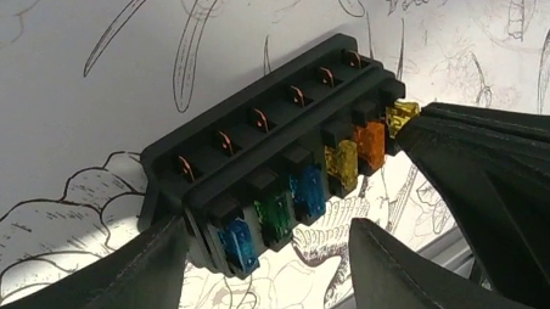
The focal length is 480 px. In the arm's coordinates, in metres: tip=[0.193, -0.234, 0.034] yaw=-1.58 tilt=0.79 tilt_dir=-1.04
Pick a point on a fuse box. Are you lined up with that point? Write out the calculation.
Fuse box: at (261, 135)
Spot straight below the gripper: (252, 225)
Error right in the image ≈ 0.013 m
Error up in the image ≈ 0.024 m
Image right, in the arm's axes = (cos(yaw), sin(yaw)) = (cos(-1.58), sin(-1.58)) = (-0.009, -1.000)
Image up, in the arm's axes = (-sin(yaw), cos(yaw)) = (1.000, -0.009)
Move = error right × image right + error up × image up = 0.013 × (-0.009, -1.000) + 0.024 × (1.000, -0.009) = (0.024, -0.013) m
New position = tip + move = (0.193, -0.234) + (0.024, -0.013) = (0.217, -0.247) m
Distance to move = √(0.024² + (-0.013)²) = 0.027 m
Lined up (within 0.02 m)? 0.027 ≥ 0.02, so no
